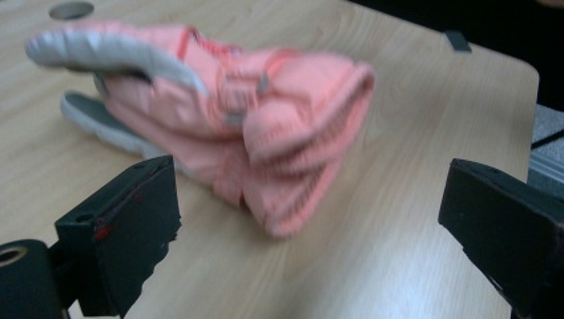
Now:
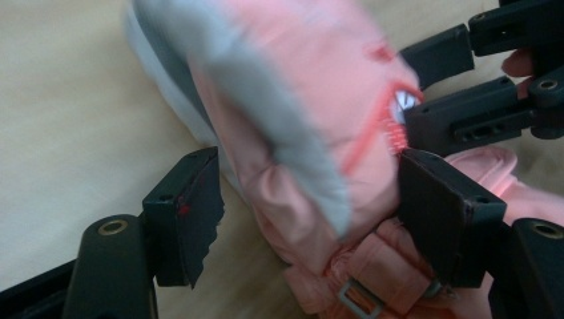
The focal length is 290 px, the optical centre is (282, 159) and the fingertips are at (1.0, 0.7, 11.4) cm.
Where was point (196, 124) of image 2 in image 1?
[125, 141]
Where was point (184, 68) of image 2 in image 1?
[102, 108]
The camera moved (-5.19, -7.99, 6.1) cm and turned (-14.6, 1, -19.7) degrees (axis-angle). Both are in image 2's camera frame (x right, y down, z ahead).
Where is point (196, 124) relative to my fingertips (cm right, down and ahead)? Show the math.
Same point in image 1: (125, 141)
Lens distortion: small
Without the rotation = (125, 141) rotated by (14.6, -1, 19.7) degrees = (136, 6)
Shift in y = 6 - 124 = -118 px
Pixels from centre = 6 - 159 = -153 px
Depth = (focal length · move down - pixels from centre · move ahead) / shift = (290 · (-7.99) - (-153) · 6.1) / (-118) = (-2317.1 - (-933.3)) / (-118) = -1383.8 / (-118) = 11.7 cm
Right of the camera = (x - centre x) · depth / focal length = (196 - 282) · 11.7 / 290 = -3.5 cm
Down from the camera = (y - centre y) · depth / focal length = (124 - 159) · 11.7 / 290 = -1.4 cm
From the fingertips = (right, down, depth) - fingertips = (-3.5, -1.4, 11.7) - (1.0, 0.7, 11.4) = (-4.5, -2.1, 0.3) cm
If I closed now, would that point be between the fingertips? no
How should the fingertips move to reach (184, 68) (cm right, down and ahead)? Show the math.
Same point in image 1: (102, 108)
Lens distortion: small
Without the rotation = (102, 108) rotated by (14.6, -1, 19.7) degrees = (119, -42)
Shift in y = -42 - 68 = -110 px
Pixels from centre = -42 - 159 = -201 px
Depth = (focal length · move down - pixels from centre · move ahead) / shift = (290 · (-7.99) - (-201) · 6.1) / (-110) = (-2317.1 - (-1226.1)) / (-110) = -1091 / (-110) = 9.9 cm
Right of the camera = (x - centre x) · depth / focal length = (184 - 282) · 9.9 / 290 = -3.3 cm
Down from the camera = (y - centre y) · depth / focal length = (68 - 159) · 9.9 / 290 = -3.1 cm
From the fingertips = (right, down, depth) - fingertips = (-3.3, -3.1, 9.9) - (1.0, 0.7, 11.4) = (-4.3, -3.8, -1.5) cm
If I closed now, would that point be between the fingertips? no
